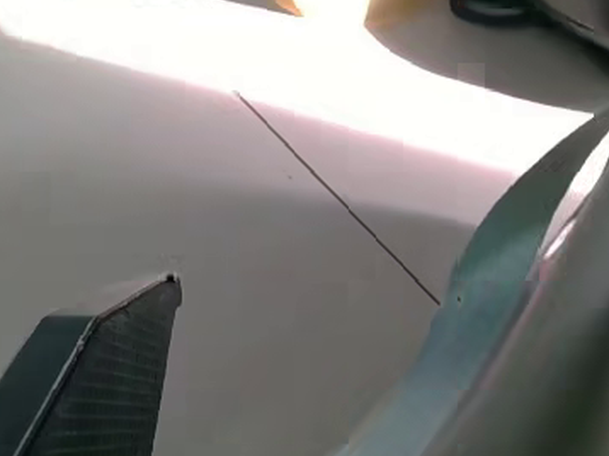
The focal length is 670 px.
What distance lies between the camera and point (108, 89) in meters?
0.396

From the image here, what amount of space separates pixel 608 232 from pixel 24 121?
13.60 inches

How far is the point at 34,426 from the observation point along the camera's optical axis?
6.2cm

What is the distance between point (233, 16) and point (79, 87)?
0.362 feet

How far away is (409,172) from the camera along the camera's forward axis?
349mm

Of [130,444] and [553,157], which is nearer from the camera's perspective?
[130,444]

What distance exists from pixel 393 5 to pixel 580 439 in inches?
14.35

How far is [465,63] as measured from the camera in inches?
15.89

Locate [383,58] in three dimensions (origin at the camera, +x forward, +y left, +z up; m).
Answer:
(0.409, -0.048, 0.102)

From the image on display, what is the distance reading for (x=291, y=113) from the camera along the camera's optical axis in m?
0.381

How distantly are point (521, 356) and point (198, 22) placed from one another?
386mm

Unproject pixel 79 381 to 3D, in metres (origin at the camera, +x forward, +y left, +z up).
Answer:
(0.069, 0.023, -0.016)

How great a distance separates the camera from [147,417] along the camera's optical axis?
0.088 m

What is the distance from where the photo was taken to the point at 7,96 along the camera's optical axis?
392 millimetres

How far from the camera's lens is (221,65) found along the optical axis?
1.341 feet

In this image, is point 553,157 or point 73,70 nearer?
point 553,157

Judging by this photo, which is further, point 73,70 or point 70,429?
point 73,70

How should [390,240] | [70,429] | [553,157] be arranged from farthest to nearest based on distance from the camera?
1. [390,240]
2. [553,157]
3. [70,429]

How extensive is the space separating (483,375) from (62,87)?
14.18 inches

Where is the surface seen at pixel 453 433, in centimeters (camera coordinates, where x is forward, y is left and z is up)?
(8.8, -2.0, -2.8)

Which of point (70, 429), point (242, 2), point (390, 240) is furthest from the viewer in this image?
point (242, 2)

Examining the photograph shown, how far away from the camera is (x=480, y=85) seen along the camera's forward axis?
39.0 centimetres

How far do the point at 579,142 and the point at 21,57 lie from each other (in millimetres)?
378
